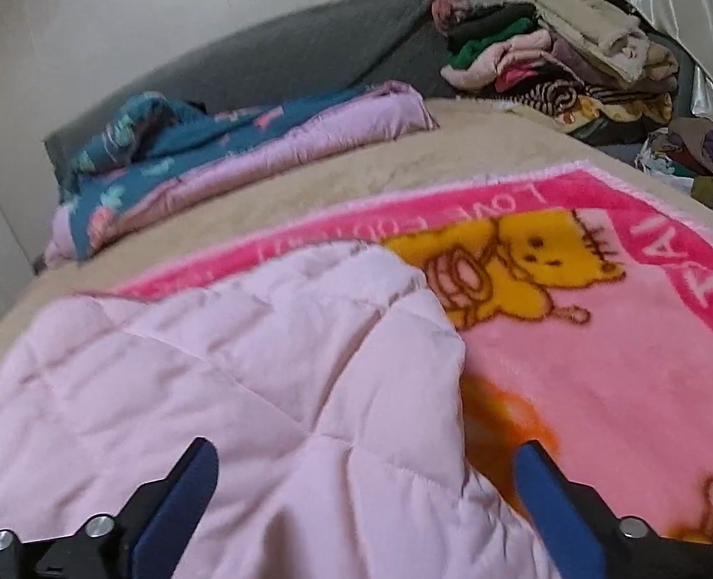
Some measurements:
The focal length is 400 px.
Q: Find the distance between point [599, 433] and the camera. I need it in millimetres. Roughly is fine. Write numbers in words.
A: one hundred seventy-seven millimetres
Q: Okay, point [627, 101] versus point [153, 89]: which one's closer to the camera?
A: point [627, 101]
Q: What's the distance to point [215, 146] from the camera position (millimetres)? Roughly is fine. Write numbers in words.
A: one thousand one hundred fifty-four millimetres
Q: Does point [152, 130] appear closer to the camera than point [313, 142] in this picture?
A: no
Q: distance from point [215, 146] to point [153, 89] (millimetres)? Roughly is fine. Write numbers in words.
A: nine hundred one millimetres
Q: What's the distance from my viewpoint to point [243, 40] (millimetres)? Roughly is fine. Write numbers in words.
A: one thousand five hundred eighty-three millimetres
